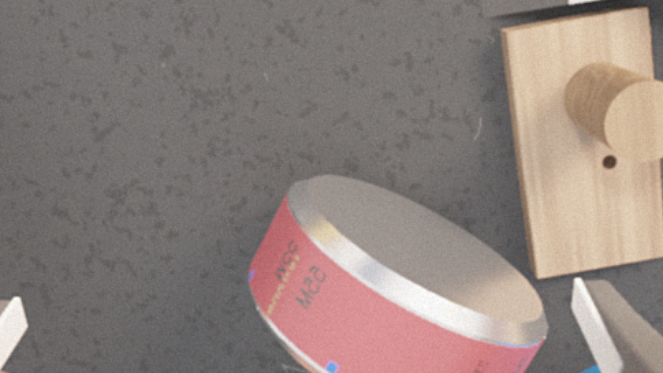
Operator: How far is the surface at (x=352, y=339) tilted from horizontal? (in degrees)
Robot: About 20 degrees
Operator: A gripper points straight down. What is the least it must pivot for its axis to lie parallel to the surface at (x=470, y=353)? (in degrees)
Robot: About 71 degrees
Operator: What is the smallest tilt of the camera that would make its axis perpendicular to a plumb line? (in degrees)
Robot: About 73 degrees
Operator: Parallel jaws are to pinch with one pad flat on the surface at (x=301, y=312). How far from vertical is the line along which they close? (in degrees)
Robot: About 40 degrees
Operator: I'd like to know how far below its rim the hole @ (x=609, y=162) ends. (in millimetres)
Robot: About 7 millimetres
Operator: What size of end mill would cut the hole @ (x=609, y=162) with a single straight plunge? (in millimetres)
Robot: About 5 millimetres
